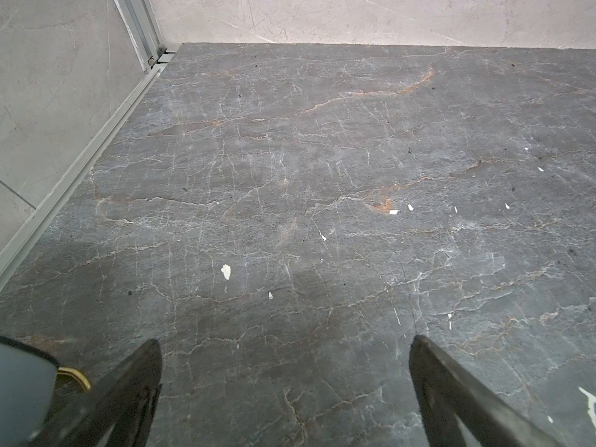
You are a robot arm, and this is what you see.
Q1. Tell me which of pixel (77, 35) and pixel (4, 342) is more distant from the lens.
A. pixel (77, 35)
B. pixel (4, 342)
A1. A. pixel (77, 35)

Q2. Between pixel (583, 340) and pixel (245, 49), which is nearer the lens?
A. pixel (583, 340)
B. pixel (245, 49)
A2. A. pixel (583, 340)

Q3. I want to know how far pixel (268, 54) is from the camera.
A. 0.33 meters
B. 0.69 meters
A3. A. 0.33 meters

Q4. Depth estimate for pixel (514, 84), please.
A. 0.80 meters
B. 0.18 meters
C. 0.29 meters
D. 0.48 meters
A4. C. 0.29 meters

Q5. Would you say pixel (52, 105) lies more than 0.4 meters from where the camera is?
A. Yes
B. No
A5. B. No

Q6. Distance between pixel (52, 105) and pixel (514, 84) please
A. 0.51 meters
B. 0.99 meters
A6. A. 0.51 meters

